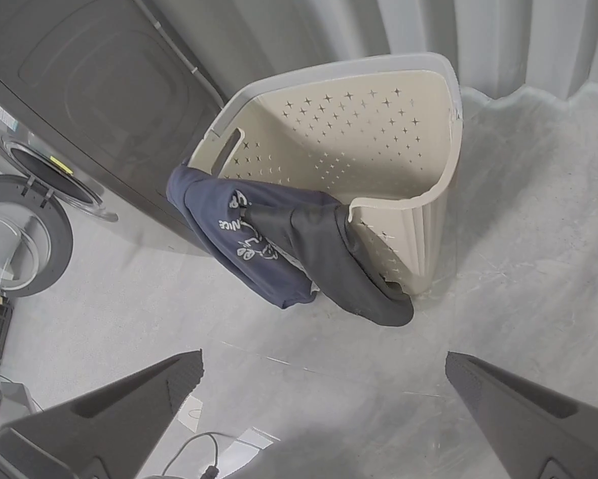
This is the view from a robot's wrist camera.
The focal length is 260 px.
Input: Is the surface at (390, 373) less than 26 in out from the lens?
Output: Yes.
Input: Is the surface at (96, 278) less than 70 in out from the lens?
Output: Yes.
Input: Is the surface at (304, 96) less than 20 in out from the lens?
Output: Yes.
Input: Is the surface at (519, 162) less than 30 in out from the lens?
Output: Yes.
Input: Is the surface at (180, 89) less than 11 in out from the lens?
Output: No.
Input: Is the surface at (199, 314) less than 44 in out from the lens?
Output: Yes.
Input: What's the z-distance of the surface at (403, 90) from the camera? Tell me briefly.
Output: 13.3 in or so.
Input: how far away is the surface at (199, 314) from the surface at (390, 373)
Tell me briefly.
Output: It's about 20.8 in.
